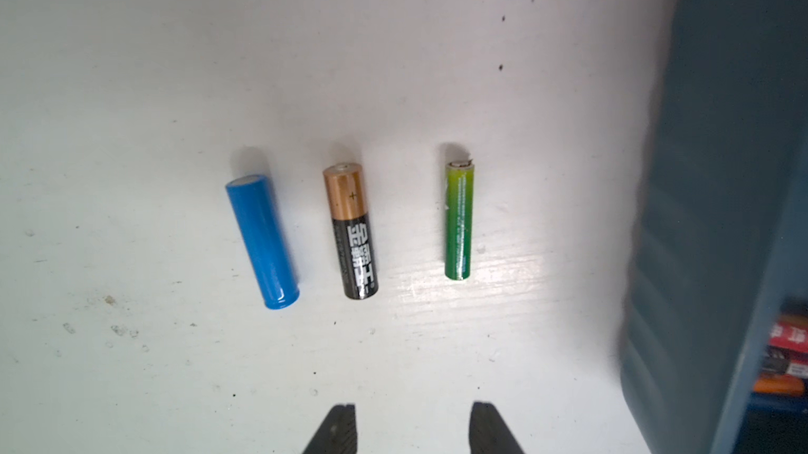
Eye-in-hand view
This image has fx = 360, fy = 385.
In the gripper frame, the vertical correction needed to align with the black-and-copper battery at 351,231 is 2.8 centimeters up.
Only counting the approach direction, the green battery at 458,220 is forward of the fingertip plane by 5.2 centimeters.
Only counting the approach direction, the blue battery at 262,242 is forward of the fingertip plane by 4.9 centimeters.
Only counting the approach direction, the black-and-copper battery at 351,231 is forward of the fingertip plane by 4.8 centimeters.
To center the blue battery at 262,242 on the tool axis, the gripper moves 5.6 centimeters to the left and 2.3 centimeters up.
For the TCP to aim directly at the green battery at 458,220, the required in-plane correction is 1.5 centimeters to the right and 3.0 centimeters up.
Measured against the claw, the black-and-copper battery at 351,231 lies left.
